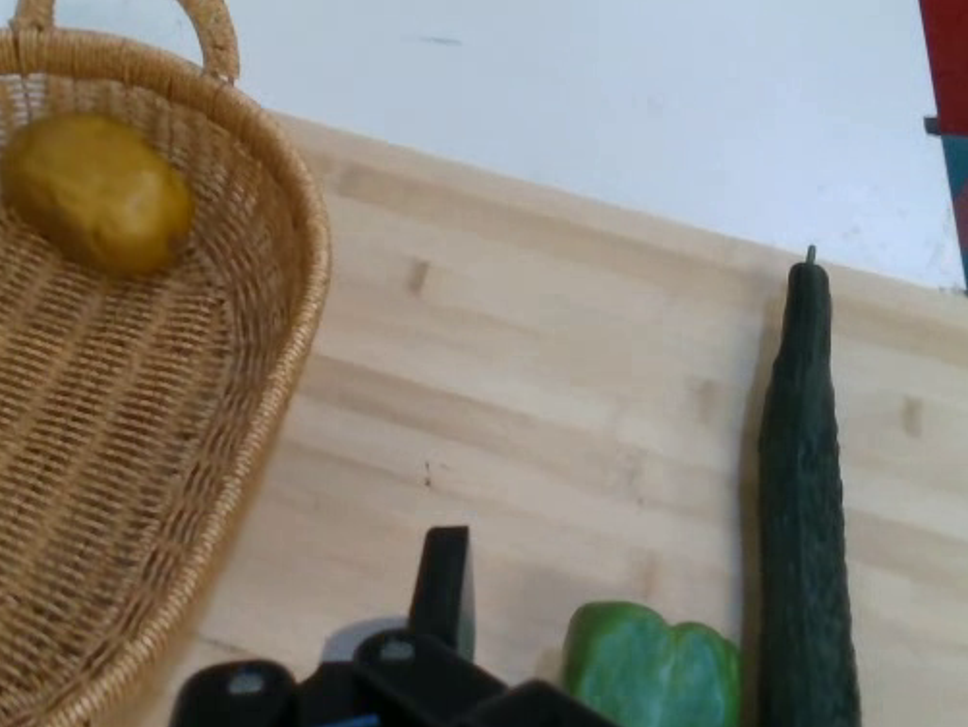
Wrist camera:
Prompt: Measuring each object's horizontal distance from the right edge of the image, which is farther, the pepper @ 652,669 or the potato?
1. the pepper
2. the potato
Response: 2. the potato

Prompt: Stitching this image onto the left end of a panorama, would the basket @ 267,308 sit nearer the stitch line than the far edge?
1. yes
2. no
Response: 2. no

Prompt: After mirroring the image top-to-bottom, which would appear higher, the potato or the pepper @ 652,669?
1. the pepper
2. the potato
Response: 1. the pepper

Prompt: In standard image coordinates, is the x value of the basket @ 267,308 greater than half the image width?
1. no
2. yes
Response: 1. no

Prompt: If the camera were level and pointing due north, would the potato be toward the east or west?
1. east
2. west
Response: 2. west

